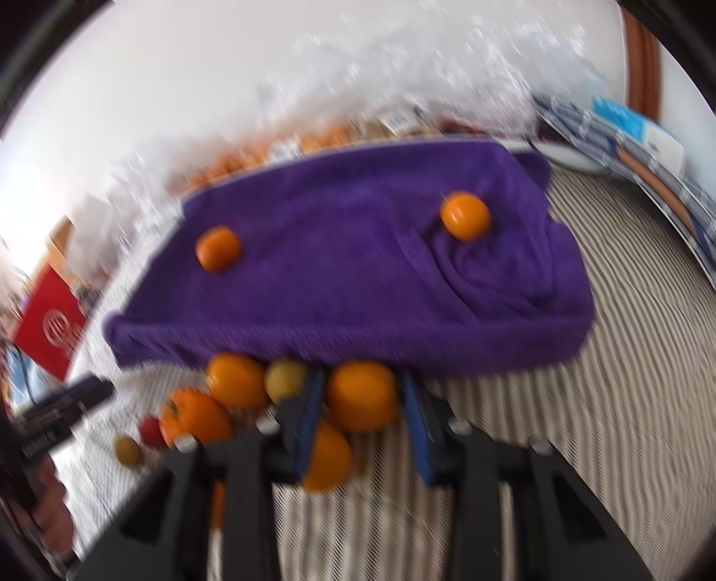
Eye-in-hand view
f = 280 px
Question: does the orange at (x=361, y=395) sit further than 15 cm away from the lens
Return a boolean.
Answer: False

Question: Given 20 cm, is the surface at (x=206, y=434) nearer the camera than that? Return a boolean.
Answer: True

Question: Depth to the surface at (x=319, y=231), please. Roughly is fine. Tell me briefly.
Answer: About 21 cm.

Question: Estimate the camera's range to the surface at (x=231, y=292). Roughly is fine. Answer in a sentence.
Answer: That's 20 cm.

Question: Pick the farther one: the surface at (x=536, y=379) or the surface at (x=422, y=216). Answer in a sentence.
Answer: The surface at (x=422, y=216) sits farther back.

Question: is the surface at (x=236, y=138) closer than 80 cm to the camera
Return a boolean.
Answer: True

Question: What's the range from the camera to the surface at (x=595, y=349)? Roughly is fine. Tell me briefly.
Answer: Somewhere near 11 cm.

